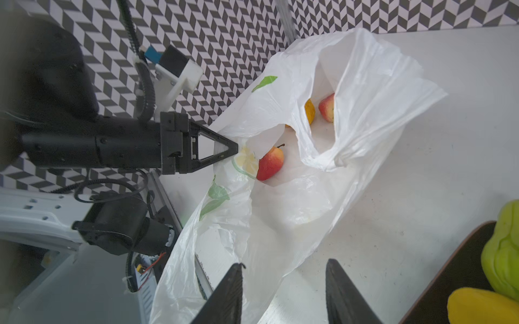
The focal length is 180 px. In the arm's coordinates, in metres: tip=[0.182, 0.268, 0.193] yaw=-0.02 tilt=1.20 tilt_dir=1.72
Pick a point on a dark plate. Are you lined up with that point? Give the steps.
Dark plate: at (449, 269)
Where the gripper would land if lowered straight down: (324, 304)
Offset right in the picture: about 0.137 m
Offset up in the picture: about 0.025 m
Picture right, in the arm's axes = (cos(yaw), sin(yaw)) = (cos(-0.02), sin(-0.02)) = (1.000, -0.020)
Picture up, in the arm's axes = (-sin(yaw), cos(yaw)) = (0.020, 1.000)
Move = offset right * picture right + offset up * picture up = 0.137 * (1.000, -0.020) + 0.025 * (0.020, 1.000) = (0.138, 0.022) m
New position = tip + move = (0.182, 0.268) + (0.138, 0.022) = (0.320, 0.290) m
Distance to move = sqrt(0.138^2 + 0.022^2) = 0.140 m
Lined up (within 0.02 m)? 0.140 >= 0.02, so no
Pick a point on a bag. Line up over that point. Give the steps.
Bag: at (365, 84)
Where the gripper would land if lowered straight down: (324, 304)
Offset right in the picture: about 0.084 m
Offset up in the picture: about 0.129 m
Picture right, in the arm's axes = (cos(yaw), sin(yaw)) = (cos(-0.02), sin(-0.02)) = (1.000, -0.020)
Picture up, in the arm's axes = (-sin(yaw), cos(yaw)) = (0.020, 1.000)
Move = offset right * picture right + offset up * picture up = 0.084 * (1.000, -0.020) + 0.129 * (0.020, 1.000) = (0.087, 0.127) m
New position = tip + move = (0.182, 0.268) + (0.087, 0.127) = (0.269, 0.395) m
Distance to move = sqrt(0.087^2 + 0.127^2) = 0.154 m
Lined up before the move (within 0.02 m)? 0.154 >= 0.02, so no
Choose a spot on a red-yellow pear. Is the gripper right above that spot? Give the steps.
Red-yellow pear: at (271, 164)
Where the gripper would land if lowered straight down: (324, 304)
Offset right in the picture: about -0.059 m
Offset up in the picture: about 0.215 m
Picture right, in the arm's axes = (cos(yaw), sin(yaw)) = (cos(-0.02), sin(-0.02)) = (1.000, -0.020)
Picture up, in the arm's axes = (-sin(yaw), cos(yaw)) = (0.020, 1.000)
Move = offset right * picture right + offset up * picture up = -0.059 * (1.000, -0.020) + 0.215 * (0.020, 1.000) = (-0.055, 0.216) m
New position = tip + move = (0.182, 0.268) + (-0.055, 0.216) = (0.127, 0.484) m
Distance to move = sqrt((-0.055)^2 + 0.216^2) = 0.223 m
Lined up (within 0.02 m)? 0.223 >= 0.02, so no
